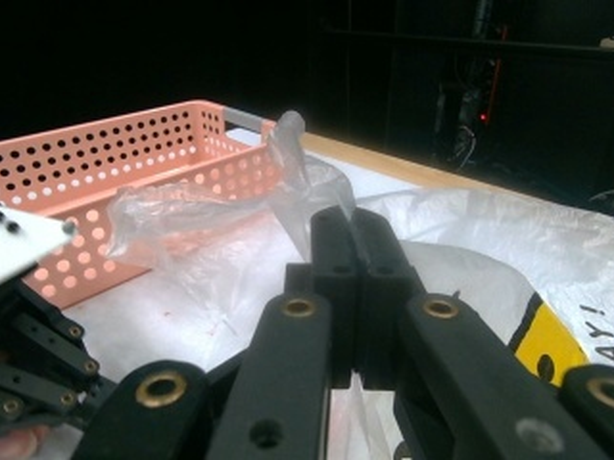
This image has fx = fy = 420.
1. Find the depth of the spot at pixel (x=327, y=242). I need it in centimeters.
The spot at pixel (x=327, y=242) sits about 9.4 centimeters away.
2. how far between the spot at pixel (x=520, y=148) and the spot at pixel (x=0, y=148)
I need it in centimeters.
Roughly 182.7 centimeters in a straight line.
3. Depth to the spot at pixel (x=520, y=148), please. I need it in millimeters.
The camera is 1755 millimeters from the spot at pixel (x=520, y=148).
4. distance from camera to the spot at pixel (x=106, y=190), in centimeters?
Around 50.1 centimeters.
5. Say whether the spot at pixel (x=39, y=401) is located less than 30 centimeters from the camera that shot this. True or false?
True.
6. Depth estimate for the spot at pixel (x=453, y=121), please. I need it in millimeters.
It's roughly 1795 millimeters from the lens.
